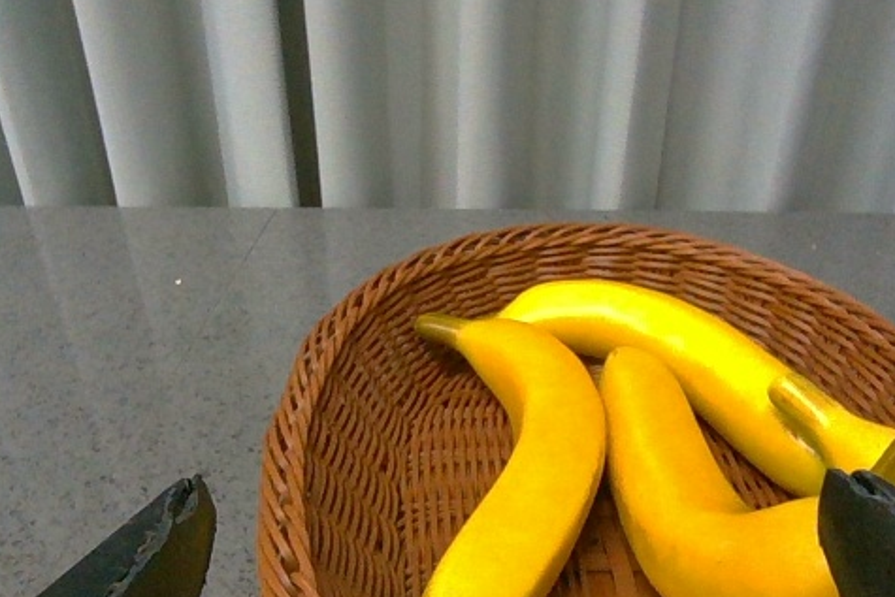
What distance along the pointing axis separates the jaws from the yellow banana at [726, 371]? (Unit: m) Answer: The yellow banana at [726, 371] is 0.197 metres ahead.
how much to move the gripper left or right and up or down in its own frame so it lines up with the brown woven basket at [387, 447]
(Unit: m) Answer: To center the brown woven basket at [387, 447] on the tool axis, the gripper moves 0.028 metres left and 0.139 metres down.
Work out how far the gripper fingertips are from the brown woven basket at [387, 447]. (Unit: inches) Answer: The brown woven basket at [387, 447] is 9.0 inches away.
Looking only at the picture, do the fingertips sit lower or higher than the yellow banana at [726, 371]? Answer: The fingertips are lower in the picture.
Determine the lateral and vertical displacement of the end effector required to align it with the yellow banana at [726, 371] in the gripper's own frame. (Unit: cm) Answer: To line the gripper up with the yellow banana at [726, 371] in its own frame, it should move 11.9 centimetres right and 11.2 centimetres down.
